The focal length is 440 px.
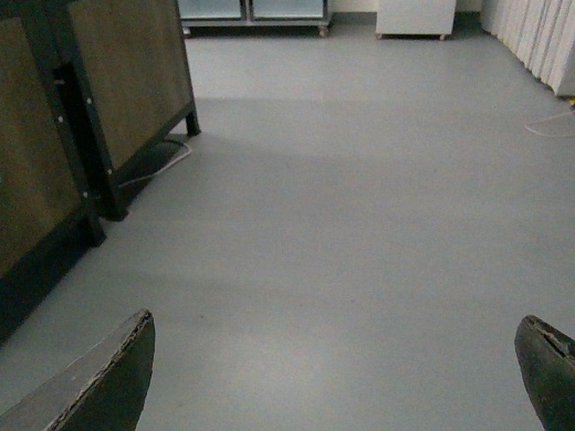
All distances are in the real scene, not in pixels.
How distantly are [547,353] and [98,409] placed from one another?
0.085 meters

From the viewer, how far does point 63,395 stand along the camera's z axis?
70mm

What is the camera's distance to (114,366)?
0.260 ft

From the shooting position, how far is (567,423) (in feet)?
0.262

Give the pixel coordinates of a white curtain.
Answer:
(564, 16)

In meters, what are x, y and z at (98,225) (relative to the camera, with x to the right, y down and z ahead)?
(-0.485, 0.028, 1.142)

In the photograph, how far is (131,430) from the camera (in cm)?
8.7

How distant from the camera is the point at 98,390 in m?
0.075

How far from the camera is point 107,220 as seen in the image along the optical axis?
1.228 metres

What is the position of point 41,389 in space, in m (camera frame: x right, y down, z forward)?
(-0.041, 0.029, 0.073)

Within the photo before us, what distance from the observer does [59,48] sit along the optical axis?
3.247ft

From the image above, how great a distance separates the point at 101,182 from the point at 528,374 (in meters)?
1.201

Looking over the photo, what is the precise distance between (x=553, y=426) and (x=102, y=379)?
0.283ft

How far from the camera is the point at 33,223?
936mm
